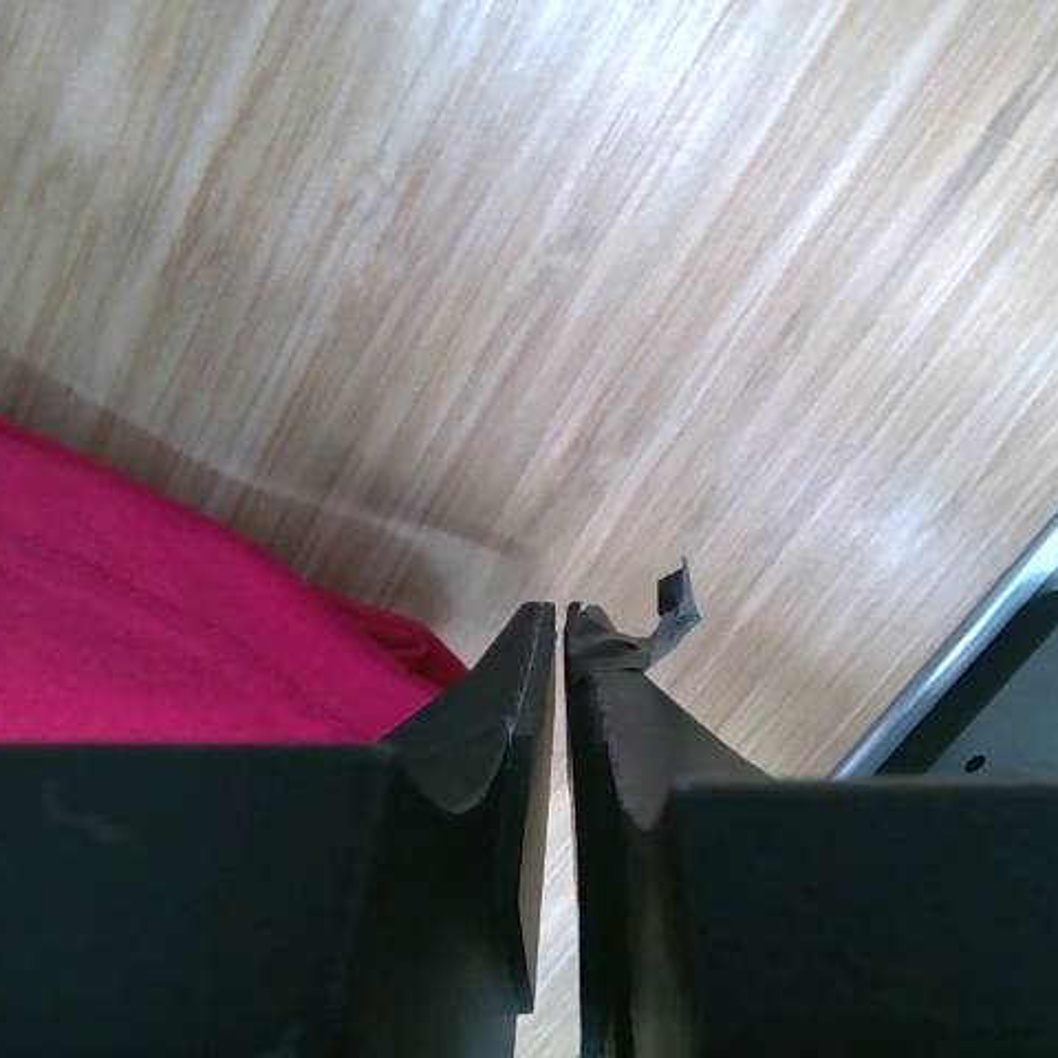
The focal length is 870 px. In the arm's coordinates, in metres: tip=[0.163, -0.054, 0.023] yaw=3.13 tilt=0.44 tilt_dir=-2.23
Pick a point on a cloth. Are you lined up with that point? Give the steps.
Cloth: pixel (54, 605)
Spot straight below the gripper: (534, 578)
Gap right in the picture ≈ -0.079 m
Gap up in the picture ≈ 0.012 m (measured in the arm's xy plane; from this camera angle, the point appears below the landing spot)
Picture right, in the arm's axes = (cos(yaw), sin(yaw)) = (cos(3.13), sin(3.13)) = (-1.000, 0.012)
Picture up, in the arm's axes = (-sin(yaw), cos(yaw)) = (-0.012, -1.000)
Move = gap right × picture right + gap up × picture up = -0.079 × (-1.000, 0.012) + 0.012 × (-0.012, -1.000) = (0.079, -0.013) m
New position = tip + move = (0.163, -0.054) + (0.079, -0.013) = (0.242, -0.067) m
Distance to move = √(0.079² + (-0.013)²) = 0.080 m
Lined up (within 0.02 m)? 0.080 ≥ 0.02, so no
